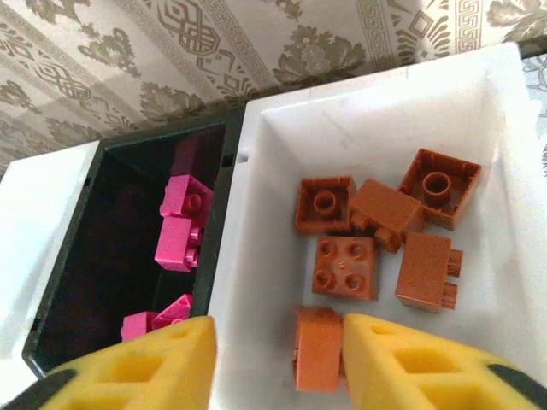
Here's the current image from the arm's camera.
Answer right or left: where is the black container seen at (107,278) relative to the small orange-brown plastic brick seen at (344,272) in the photo?
=> left
In image coordinates, must the small orange-brown plastic brick seen at (344,272) move up or down to reach the orange-brown lego seen at (443,181)?
=> up
Seen in the photo, is the small orange-brown plastic brick seen at (344,272) positioned left or right of the orange-brown lego seen at (443,181)?
=> left
